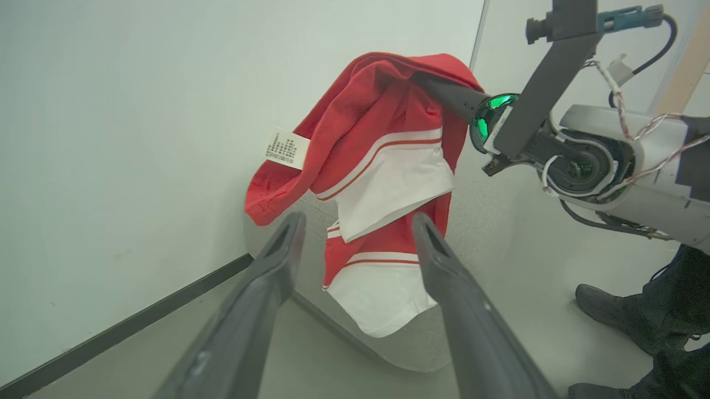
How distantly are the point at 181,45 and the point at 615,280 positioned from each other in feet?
4.751

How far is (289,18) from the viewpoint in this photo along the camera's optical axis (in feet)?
2.068

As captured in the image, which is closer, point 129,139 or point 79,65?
point 79,65

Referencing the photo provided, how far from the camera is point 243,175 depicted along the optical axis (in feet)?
2.332

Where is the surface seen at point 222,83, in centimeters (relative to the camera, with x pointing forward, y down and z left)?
(57.7, -28.1, 28.9)

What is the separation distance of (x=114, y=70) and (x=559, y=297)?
4.082 feet

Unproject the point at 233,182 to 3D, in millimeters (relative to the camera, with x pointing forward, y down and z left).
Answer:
(698, -77, 317)

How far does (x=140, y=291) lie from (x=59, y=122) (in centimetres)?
39.2

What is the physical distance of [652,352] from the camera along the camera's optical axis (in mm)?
662

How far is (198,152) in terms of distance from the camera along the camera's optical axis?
59.6 centimetres

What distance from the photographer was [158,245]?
1.981 feet

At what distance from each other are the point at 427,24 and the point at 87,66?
44.16 inches

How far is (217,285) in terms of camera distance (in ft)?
2.539

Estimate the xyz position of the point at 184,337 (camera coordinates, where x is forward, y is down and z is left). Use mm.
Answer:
(631, 303, 411)

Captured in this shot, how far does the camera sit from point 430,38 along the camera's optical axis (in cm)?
114.3

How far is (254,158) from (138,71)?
0.304 meters

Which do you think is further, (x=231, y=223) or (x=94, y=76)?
(x=231, y=223)

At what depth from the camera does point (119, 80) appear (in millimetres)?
437

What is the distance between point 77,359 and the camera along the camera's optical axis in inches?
21.27

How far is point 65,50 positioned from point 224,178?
14.05 inches

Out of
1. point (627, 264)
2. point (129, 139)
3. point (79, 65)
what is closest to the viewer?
point (79, 65)

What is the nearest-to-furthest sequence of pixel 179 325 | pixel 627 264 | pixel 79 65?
pixel 79 65, pixel 179 325, pixel 627 264

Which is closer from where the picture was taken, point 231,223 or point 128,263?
point 128,263
